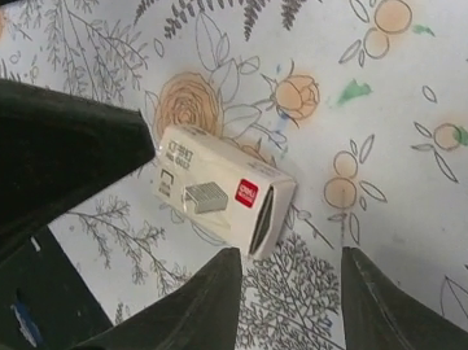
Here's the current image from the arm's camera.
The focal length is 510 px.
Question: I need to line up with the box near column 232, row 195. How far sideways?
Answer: 0.02 m to the left

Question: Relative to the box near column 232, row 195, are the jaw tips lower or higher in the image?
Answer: lower

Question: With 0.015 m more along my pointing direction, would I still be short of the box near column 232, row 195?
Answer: yes

